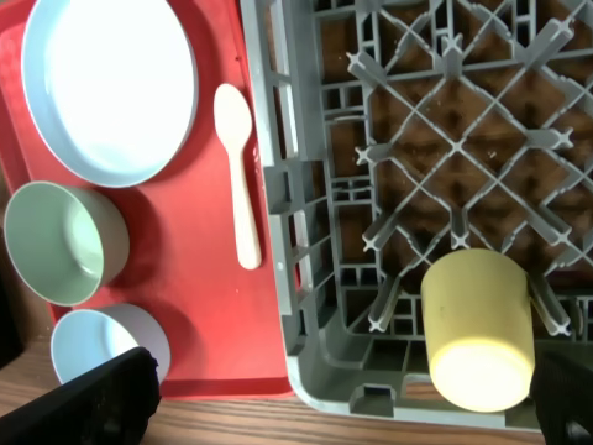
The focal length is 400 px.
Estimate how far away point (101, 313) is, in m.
0.38
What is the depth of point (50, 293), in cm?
39.1
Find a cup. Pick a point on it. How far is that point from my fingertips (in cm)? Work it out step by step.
Where the fingertips would meet: pixel (342, 368), depth ≈ 9.5 cm
Cup: pixel (66, 230), depth ≈ 41.5 cm
Forward = object depth − fingertip depth = 41.5 − 9.5 = 32.0 cm
Right of the fingertips ≈ -29.0 cm
Down from the fingertips ≈ -2.5 cm
Straight-line distance = √(forward² + right² + down²) = √(32.0² + (-29.0)² + (-2.5)²) = 43.3 cm
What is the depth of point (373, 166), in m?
0.31
